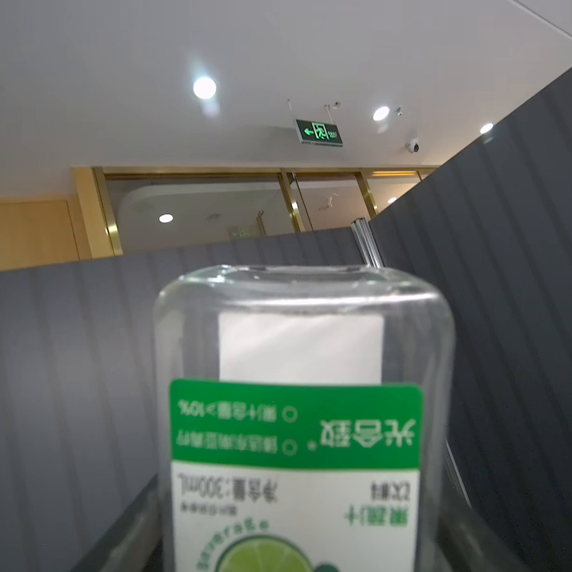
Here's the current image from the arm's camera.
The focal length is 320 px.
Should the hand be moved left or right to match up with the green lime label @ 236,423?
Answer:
Left!
